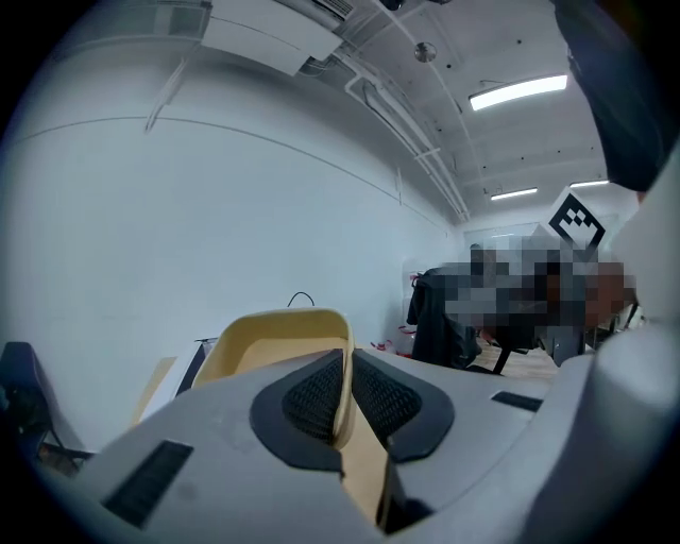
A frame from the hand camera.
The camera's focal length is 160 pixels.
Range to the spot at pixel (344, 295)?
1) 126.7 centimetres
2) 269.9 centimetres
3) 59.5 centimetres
1
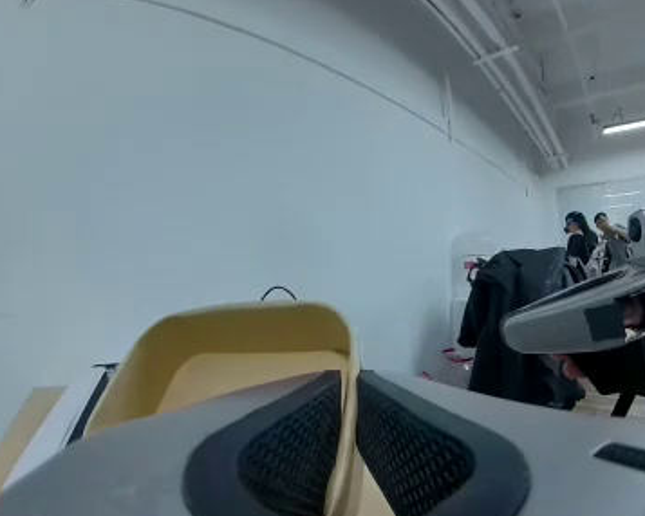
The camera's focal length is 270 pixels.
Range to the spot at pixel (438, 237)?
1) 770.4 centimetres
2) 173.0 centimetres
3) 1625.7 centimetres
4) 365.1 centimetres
2
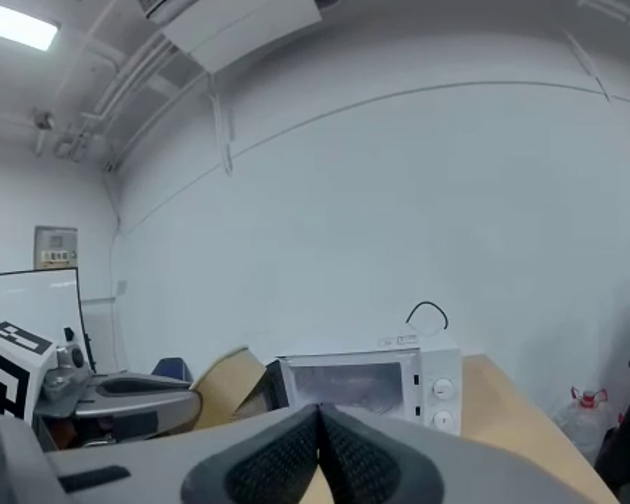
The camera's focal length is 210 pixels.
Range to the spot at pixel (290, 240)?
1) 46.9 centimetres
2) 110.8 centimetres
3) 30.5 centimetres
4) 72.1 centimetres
2
